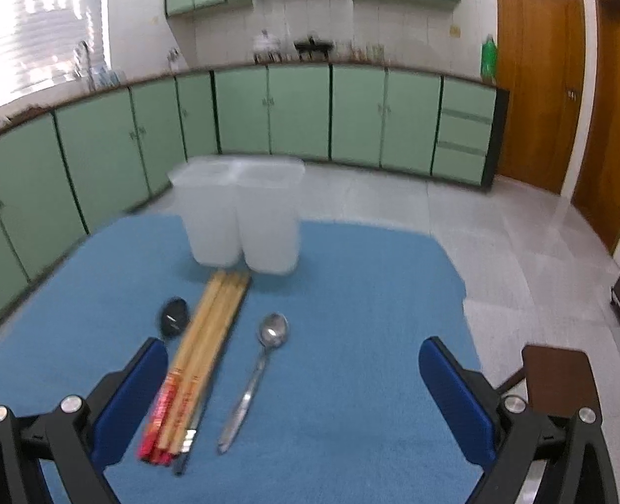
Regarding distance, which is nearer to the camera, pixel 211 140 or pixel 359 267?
pixel 359 267

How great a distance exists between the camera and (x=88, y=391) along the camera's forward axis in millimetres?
217

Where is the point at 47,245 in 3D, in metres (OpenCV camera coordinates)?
(-1.293, -0.041, 1.088)

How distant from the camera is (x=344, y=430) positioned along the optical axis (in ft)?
0.70

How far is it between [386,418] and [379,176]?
2008 mm

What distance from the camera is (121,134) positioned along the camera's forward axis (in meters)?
1.38

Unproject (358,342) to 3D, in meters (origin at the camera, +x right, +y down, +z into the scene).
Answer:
(0.049, 0.089, 0.291)

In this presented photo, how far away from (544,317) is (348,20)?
2.47 metres

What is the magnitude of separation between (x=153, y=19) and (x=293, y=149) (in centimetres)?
177.3

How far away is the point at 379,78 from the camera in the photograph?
5.710ft

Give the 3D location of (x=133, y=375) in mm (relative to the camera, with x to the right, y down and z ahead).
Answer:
(-53, 37, 76)

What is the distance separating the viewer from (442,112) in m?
1.73

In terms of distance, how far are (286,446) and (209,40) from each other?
3.24 m

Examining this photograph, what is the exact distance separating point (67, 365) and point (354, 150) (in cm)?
212.6

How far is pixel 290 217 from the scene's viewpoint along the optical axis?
1.141 feet

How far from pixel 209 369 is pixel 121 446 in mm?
206

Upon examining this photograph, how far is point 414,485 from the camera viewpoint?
0.17 metres

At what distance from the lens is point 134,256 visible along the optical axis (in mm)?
398

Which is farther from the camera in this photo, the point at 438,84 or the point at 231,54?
the point at 231,54

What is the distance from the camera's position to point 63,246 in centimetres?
118.8

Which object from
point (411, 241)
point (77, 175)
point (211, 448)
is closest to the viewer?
point (211, 448)

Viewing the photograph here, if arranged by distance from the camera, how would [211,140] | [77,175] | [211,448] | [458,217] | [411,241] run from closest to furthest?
[211,448]
[411,241]
[77,175]
[458,217]
[211,140]

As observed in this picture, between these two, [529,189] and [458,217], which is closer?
[458,217]
